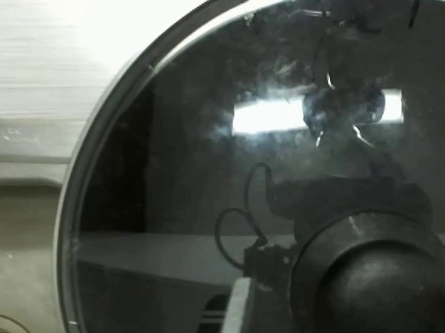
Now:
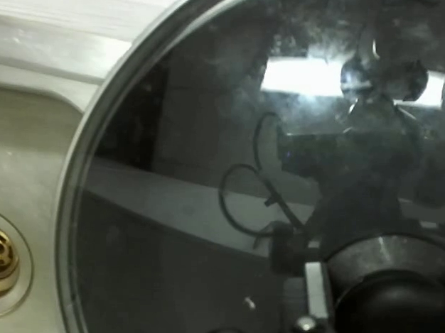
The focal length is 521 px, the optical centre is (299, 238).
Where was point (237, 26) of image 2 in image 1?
[195, 72]
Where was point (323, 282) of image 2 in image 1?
moved
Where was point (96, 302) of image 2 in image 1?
out of view
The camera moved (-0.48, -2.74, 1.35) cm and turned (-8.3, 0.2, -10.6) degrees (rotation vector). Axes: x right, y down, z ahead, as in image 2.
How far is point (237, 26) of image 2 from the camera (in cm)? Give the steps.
Match in image 1: (195, 72)
Lens distortion: small
Without the rotation = (195, 72) rotated by (8.3, -0.2, 10.6) degrees = (228, -34)
Shift in y = -34 − 26 = -60 px
Pixels from centre = -34 − 238 = -272 px
Depth = (focal length × move down − pixels from centre × move ahead) ÷ shift = (521 × (-2.74) − (-272) × 1.35) ÷ (-60) = (-1427.54 − (-367.2)) ÷ (-60) = -1060.34 ÷ (-60) = 17.7 cm
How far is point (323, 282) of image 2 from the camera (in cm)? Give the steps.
Match in image 1: it moved, so can't triangulate
Depth ≈ 15.0 cm
